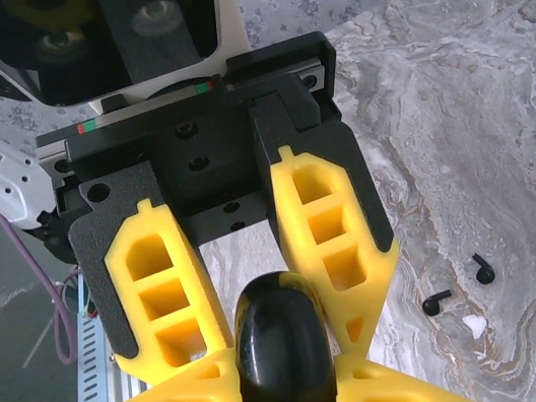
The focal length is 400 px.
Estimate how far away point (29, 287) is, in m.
0.581
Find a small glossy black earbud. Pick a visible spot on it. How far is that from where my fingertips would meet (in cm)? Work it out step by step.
Where the fingertips would meet: at (291, 374), depth ≈ 9.3 cm
Small glossy black earbud: at (486, 274), depth ≈ 36.6 cm
Ahead = object depth - fingertip depth = 36.6 - 9.3 = 27.3 cm
Right of the fingertips ≈ 18.5 cm
Down from the fingertips ≈ 1.1 cm
Straight-line distance = √(ahead² + right² + down²) = √(27.3² + 18.5² + 1.1²) = 33.0 cm
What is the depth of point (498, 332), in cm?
34.4
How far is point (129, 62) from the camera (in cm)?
8.3
